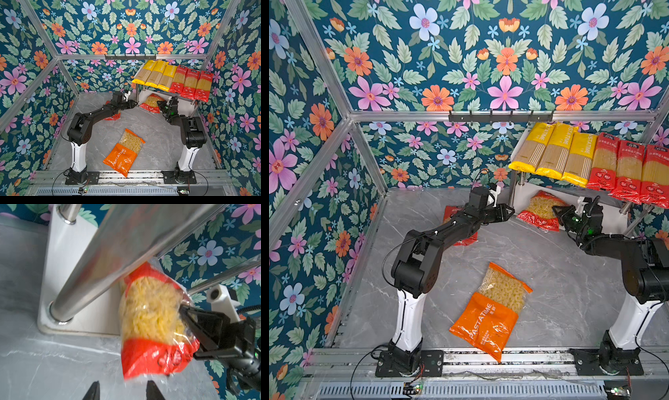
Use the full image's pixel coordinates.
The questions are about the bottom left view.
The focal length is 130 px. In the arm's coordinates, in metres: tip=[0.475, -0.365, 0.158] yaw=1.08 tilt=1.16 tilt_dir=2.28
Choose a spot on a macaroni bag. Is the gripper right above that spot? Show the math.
Macaroni bag: at (147, 316)
Spot straight below the gripper: (58, 396)
Error right in the picture ≈ 0.058 m
Error up in the picture ≈ 0.087 m
Picture right, in the arm's axes = (cos(yaw), sin(yaw)) = (cos(1.08), sin(1.08)) = (0.471, 0.882)
Picture up, in the arm's axes = (-sin(yaw), cos(yaw)) = (-0.882, 0.471)
Move = error right · picture right + error up · picture up = 0.058 · (0.471, 0.882) + 0.087 · (-0.882, 0.471) = (-0.049, 0.092) m
Goal = tip + move = (0.475, -0.365) + (-0.049, 0.092) = (0.426, -0.273) m
Distance to move = √((-0.049)² + 0.092²) = 0.104 m
Lined up (within 0.02 m)? 0.104 ≥ 0.02, so no
